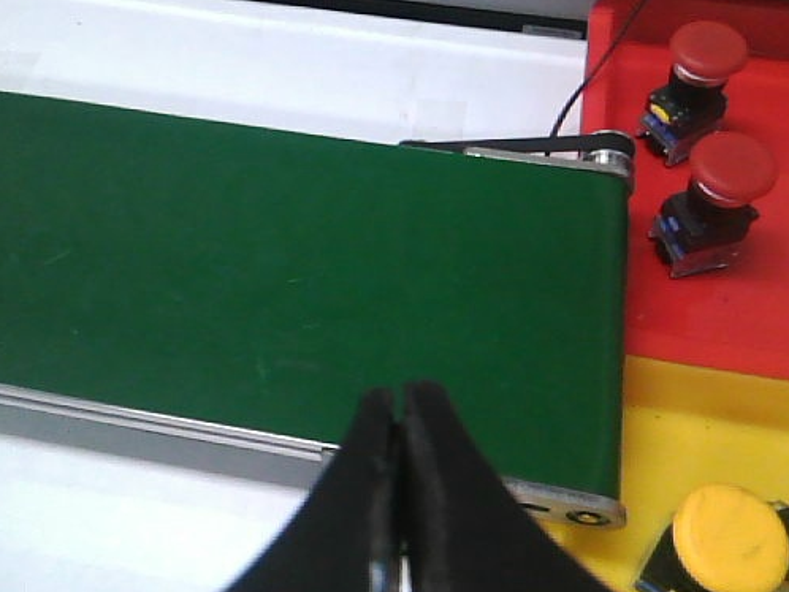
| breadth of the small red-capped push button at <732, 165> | 3.7 centimeters |
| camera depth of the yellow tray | 36.5 centimeters |
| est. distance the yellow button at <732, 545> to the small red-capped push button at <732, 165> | 16.8 centimeters |
